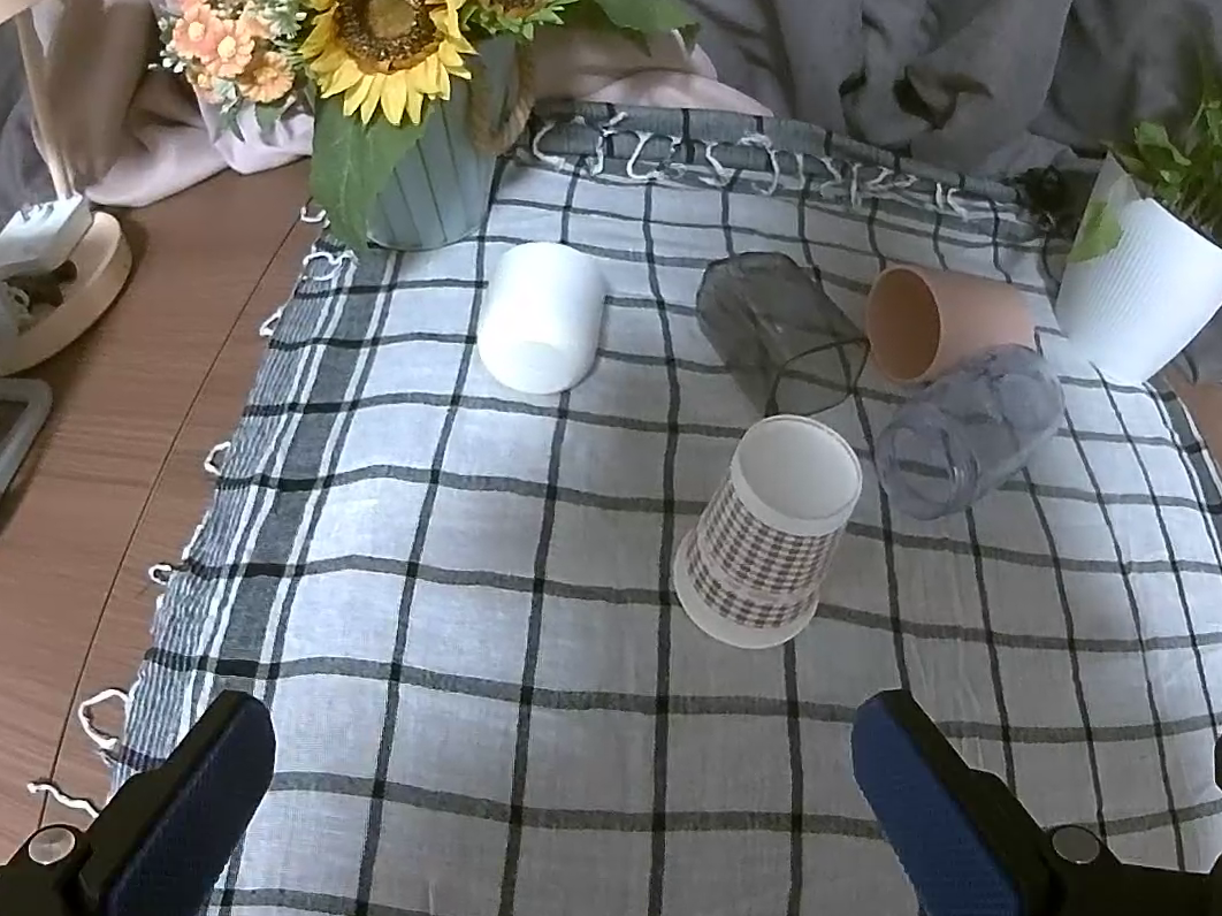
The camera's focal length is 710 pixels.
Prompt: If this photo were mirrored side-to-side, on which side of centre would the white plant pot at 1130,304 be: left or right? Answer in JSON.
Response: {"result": "left"}

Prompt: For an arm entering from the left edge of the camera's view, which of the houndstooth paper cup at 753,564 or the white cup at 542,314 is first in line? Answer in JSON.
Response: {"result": "the white cup"}

